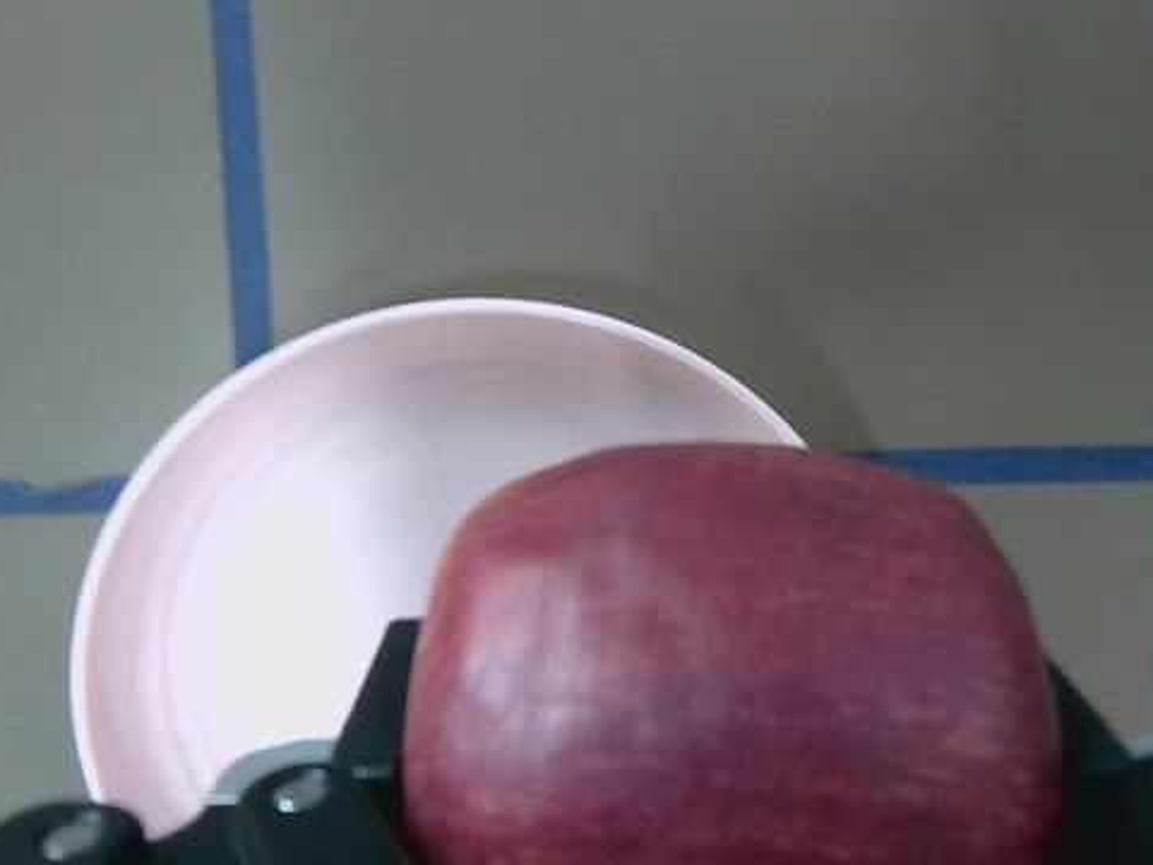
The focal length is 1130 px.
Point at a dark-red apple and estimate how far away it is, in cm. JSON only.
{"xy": [731, 734], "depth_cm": 10.7}
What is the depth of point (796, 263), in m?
0.281
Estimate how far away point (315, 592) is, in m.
0.290
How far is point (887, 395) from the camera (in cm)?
28.6
